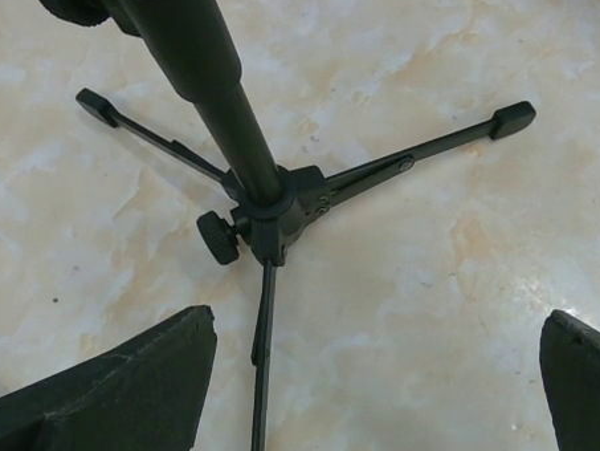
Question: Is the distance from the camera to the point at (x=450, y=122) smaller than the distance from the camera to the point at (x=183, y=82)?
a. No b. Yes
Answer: a. No

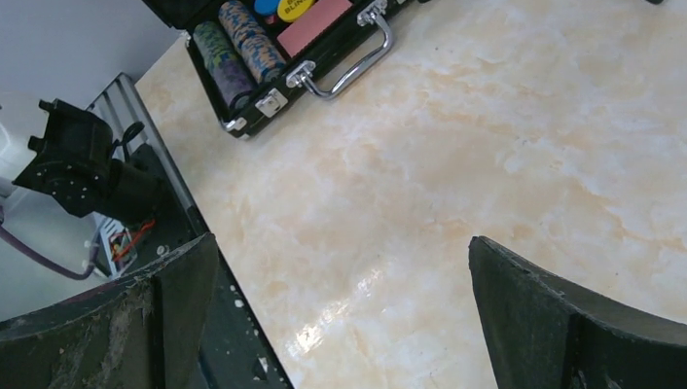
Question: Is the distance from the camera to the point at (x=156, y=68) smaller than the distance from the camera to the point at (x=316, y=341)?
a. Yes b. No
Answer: b. No

